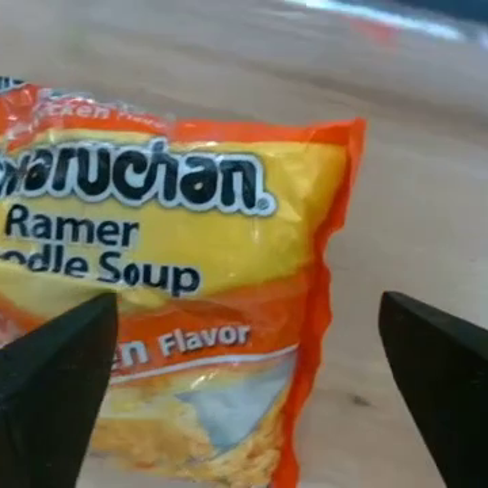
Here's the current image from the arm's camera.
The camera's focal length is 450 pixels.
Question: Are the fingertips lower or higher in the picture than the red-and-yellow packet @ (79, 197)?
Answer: lower

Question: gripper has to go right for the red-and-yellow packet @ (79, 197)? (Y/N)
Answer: N

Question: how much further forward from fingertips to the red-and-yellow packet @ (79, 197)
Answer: 0.012 metres

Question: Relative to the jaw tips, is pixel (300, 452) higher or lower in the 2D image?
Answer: lower

